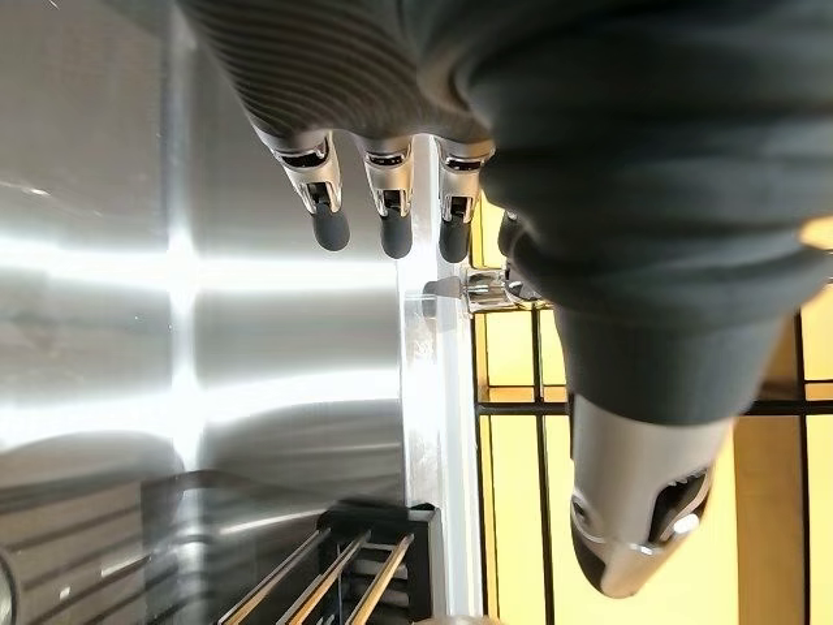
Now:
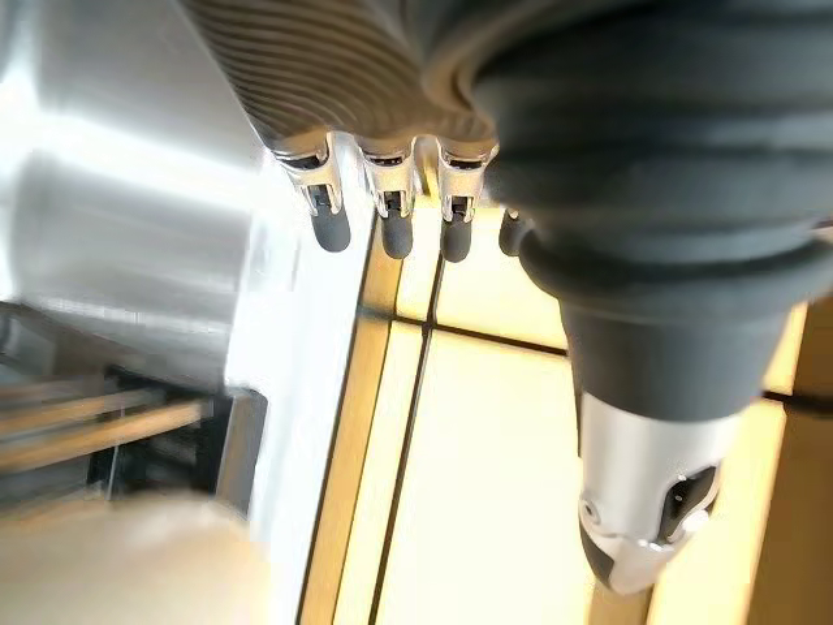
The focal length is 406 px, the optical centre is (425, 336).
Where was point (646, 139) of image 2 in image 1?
on the gripper
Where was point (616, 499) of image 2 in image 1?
on the gripper
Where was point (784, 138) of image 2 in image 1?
on the gripper
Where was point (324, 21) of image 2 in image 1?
on the gripper
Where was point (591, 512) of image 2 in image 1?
on the gripper
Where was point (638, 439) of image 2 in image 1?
on the gripper
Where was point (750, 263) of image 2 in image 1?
on the gripper
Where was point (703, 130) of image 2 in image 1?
on the gripper
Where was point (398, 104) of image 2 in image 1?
on the gripper
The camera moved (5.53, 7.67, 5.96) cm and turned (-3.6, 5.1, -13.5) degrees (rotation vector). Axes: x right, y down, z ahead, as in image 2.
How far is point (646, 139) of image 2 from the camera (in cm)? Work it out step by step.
In image 1: it moves with the camera, so can't triangulate
Depth: about 4.8 cm
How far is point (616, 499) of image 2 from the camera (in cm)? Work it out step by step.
In image 1: it moves with the camera, so can't triangulate
Depth: about 7.3 cm
